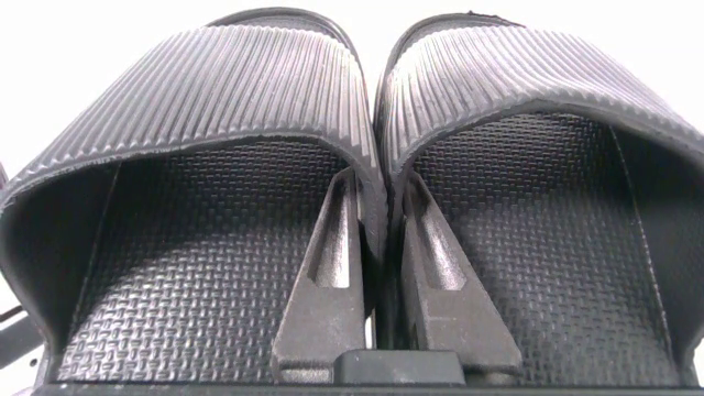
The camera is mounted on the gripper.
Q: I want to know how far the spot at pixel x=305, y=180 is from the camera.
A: 11.9cm.
